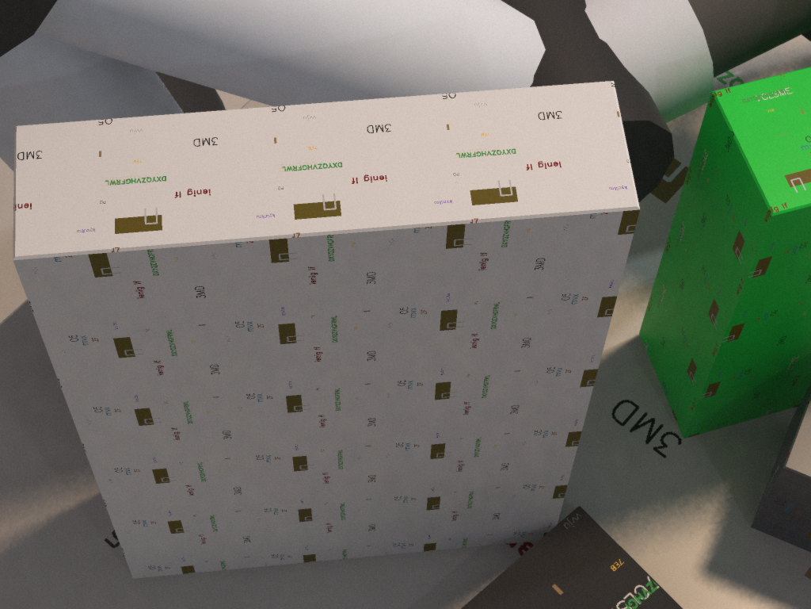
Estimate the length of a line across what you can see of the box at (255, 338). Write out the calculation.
Physical size: about 19.5 cm
Endpoints: (48, 354), (612, 311)
Size in the image = sqrt((612 - 48)^2 + (354 - 311)^2) = 566 px
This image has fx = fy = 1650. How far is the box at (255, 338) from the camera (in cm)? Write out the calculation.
Distance = focal length * physical size / size in the image = 1650 * 19.5 / 566 = 56.8 cm
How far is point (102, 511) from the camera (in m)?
0.776
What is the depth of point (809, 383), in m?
0.785
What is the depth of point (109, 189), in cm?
51.9
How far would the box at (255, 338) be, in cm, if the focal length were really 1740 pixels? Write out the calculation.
Distance = focal length * physical size / size in the image = 1740 * 19.5 / 566 = 59.9 cm
